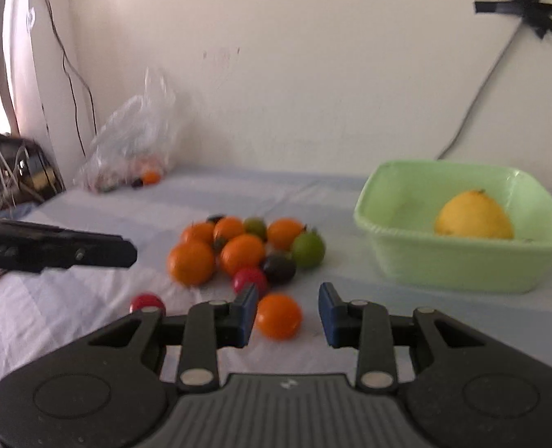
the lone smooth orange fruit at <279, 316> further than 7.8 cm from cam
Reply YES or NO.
YES
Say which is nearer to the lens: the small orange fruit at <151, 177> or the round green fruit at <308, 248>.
The round green fruit is the nearer one.
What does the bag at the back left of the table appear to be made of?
It appears to be made of thin, transparent plastic.
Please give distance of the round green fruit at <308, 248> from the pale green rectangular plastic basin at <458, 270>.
About 11.5 cm, straight-line.
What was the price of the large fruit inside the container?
The photo does not show its price.
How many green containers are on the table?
There is one green container on the table.
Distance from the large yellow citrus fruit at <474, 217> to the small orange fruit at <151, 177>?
Estimated: 54.7 cm.
